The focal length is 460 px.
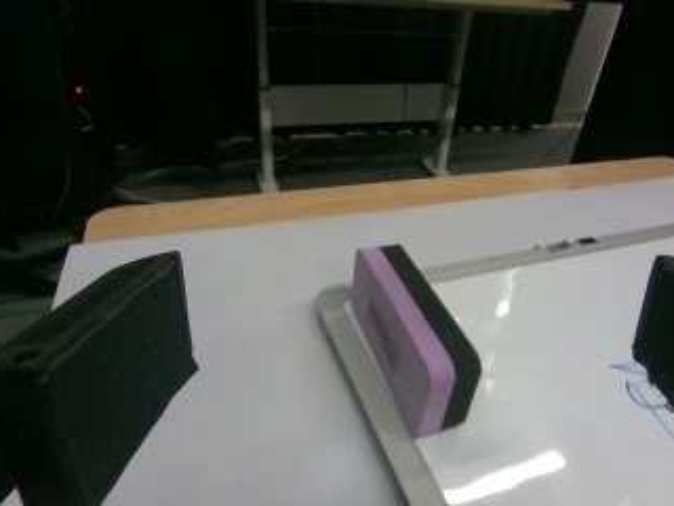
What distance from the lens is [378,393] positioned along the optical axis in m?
0.25

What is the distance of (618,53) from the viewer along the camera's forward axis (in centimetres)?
127.7

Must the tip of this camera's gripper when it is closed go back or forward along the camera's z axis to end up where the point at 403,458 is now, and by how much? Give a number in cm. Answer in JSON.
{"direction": "forward", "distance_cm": 10.5}

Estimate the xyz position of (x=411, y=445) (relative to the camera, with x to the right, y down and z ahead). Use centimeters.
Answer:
(3.7, 9.5, 22.3)

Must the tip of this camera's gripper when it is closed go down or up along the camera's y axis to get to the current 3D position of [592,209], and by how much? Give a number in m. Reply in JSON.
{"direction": "up", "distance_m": 0.053}

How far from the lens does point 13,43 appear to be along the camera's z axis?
109.3 cm

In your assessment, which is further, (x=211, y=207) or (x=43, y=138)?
(x=43, y=138)

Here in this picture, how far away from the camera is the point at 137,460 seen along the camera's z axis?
0.23 meters

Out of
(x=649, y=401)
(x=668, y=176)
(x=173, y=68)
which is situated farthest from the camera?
(x=173, y=68)

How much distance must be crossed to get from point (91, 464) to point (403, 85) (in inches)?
75.40

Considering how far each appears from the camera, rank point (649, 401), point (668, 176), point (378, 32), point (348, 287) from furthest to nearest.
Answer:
point (378, 32), point (668, 176), point (348, 287), point (649, 401)

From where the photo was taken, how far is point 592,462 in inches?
8.65

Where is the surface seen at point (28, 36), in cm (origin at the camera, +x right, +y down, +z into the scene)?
(-70.5, -49.5, 109.3)

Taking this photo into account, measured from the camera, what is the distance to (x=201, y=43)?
4.855 feet

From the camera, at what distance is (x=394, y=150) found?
222.3cm

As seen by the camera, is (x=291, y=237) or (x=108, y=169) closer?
(x=291, y=237)

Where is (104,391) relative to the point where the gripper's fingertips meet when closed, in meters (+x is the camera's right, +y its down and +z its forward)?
(-0.051, 0.012, -0.045)

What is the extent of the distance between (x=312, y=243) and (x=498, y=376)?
0.19m

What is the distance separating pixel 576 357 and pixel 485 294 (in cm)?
7.4

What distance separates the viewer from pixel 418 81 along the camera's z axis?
1997 millimetres

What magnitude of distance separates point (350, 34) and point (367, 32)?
73 millimetres

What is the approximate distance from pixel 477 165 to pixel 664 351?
7.208 feet

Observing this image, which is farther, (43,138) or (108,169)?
(108,169)

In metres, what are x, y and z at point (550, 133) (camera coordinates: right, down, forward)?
(1.265, -0.704, 2.614)

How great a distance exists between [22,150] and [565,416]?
4.595 ft

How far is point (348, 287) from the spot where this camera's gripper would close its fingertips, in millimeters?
212

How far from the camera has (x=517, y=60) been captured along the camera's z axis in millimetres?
2362
